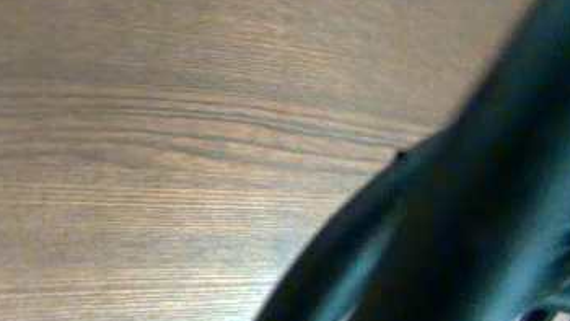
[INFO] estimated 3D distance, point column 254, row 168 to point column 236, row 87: 48 millimeters
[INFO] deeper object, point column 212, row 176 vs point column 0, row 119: Point column 212, row 176
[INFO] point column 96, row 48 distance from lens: 264 millimeters
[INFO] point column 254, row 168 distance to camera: 306 millimeters
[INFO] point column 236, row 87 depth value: 301 millimeters
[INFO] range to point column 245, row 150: 303 millimeters
